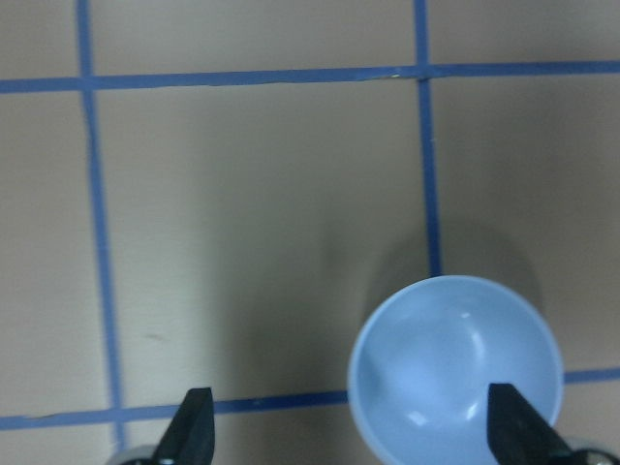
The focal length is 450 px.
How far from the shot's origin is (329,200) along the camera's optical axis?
333 millimetres

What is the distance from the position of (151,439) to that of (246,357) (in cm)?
9.0

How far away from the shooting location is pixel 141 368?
0.33 meters

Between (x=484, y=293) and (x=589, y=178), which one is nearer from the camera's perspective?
(x=484, y=293)

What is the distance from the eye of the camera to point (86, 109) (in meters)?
0.32

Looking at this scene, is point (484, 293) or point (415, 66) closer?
point (484, 293)

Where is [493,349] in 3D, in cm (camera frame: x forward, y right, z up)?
(32.3, 13.0, -8.3)

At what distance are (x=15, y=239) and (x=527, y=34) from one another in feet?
1.34

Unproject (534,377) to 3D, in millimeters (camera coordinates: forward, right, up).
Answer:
(304, 150, -97)

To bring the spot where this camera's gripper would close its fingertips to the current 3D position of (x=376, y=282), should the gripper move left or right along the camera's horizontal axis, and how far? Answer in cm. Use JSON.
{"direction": "right", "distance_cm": 3.5}

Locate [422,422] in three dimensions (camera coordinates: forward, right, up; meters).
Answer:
(0.320, 0.079, -0.134)

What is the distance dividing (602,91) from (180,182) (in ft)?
1.07

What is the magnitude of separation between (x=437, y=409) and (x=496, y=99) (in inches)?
9.24

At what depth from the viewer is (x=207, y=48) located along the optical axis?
328 mm

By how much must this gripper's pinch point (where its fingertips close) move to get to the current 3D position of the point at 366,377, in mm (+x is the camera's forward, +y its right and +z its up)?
(155, 26, -43)

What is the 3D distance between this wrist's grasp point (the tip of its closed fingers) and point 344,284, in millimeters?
176

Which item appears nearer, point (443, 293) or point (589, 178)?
point (443, 293)

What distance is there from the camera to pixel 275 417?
332mm

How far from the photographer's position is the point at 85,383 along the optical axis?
32.6cm

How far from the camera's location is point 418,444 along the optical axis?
0.995 feet

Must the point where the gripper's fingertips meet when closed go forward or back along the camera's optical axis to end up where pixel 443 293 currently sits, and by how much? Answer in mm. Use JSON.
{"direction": "forward", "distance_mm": 148}

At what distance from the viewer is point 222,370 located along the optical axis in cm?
33.1

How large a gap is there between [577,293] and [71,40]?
1.381 ft

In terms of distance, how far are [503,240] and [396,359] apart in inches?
4.75

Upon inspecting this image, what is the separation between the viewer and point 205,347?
33.0 cm
